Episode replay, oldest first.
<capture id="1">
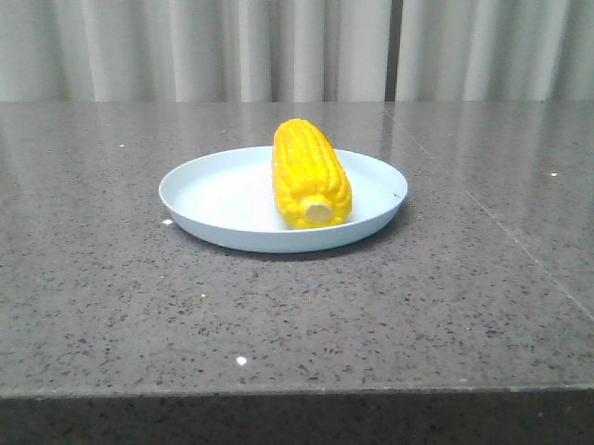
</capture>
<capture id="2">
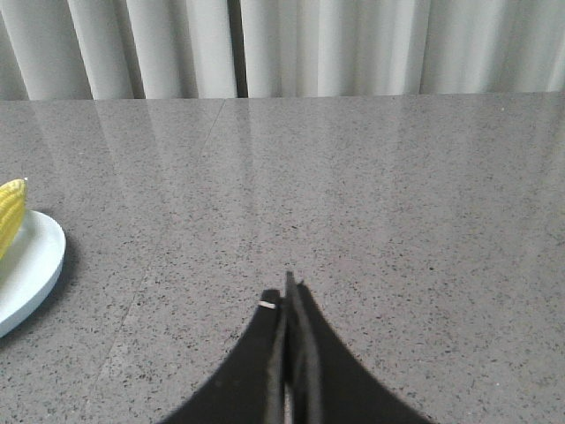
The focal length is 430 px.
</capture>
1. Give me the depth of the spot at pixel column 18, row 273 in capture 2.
36.7 centimeters
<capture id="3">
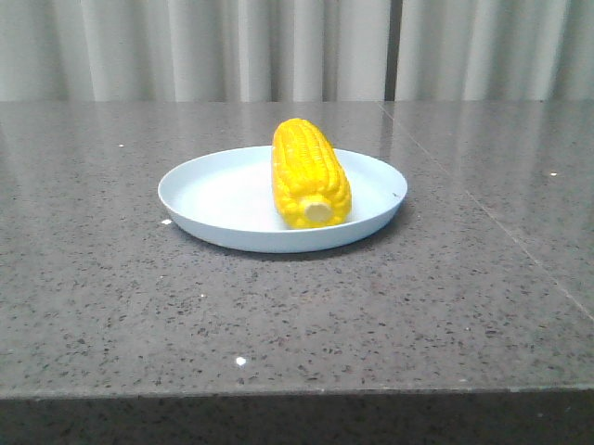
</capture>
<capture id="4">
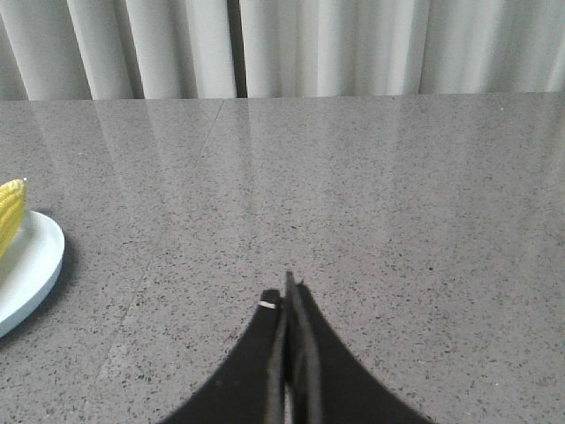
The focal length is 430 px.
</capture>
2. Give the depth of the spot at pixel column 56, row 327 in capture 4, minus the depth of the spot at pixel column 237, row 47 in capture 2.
-37.8 centimeters
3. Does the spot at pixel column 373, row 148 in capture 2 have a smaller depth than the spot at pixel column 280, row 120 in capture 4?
Yes
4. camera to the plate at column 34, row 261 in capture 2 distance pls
37.5 centimeters
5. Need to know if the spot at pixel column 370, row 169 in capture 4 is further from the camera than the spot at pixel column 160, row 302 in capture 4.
Yes
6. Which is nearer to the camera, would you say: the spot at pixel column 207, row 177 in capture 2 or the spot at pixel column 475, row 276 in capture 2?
The spot at pixel column 475, row 276 in capture 2
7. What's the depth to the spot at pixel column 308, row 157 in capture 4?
52.4 centimeters
